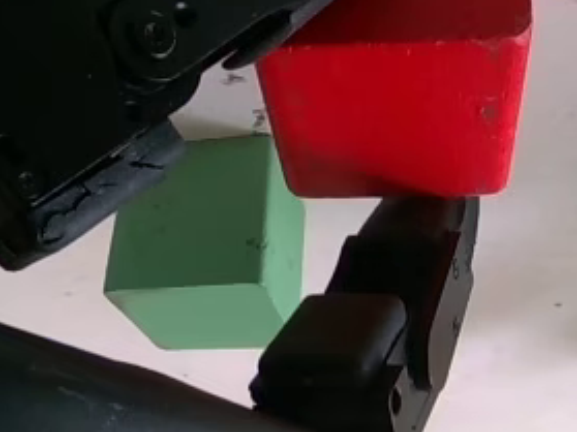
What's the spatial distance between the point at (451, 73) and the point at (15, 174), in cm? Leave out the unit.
8

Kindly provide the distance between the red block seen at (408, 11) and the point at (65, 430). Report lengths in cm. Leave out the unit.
9

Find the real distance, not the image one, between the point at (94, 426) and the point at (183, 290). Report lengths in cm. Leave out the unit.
15

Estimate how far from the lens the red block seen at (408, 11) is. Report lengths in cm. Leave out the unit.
14

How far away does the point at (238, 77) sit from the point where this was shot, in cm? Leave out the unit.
21

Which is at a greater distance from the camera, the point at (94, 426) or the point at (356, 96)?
point at (356, 96)

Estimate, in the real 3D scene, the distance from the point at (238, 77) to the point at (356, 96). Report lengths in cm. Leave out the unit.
8

